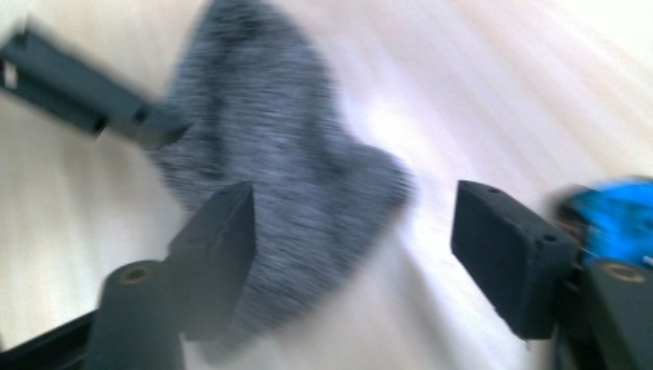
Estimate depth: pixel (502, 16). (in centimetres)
19.5
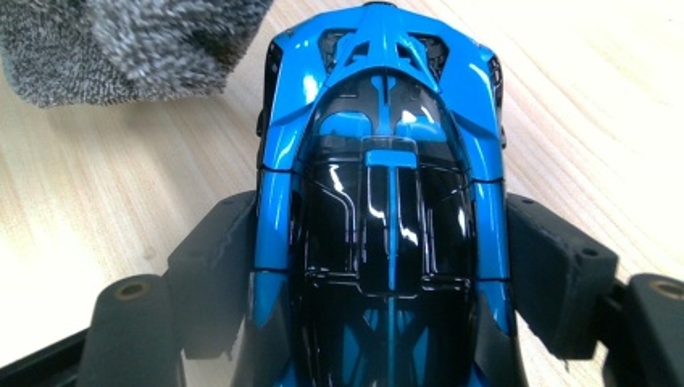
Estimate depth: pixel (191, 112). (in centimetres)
18.8
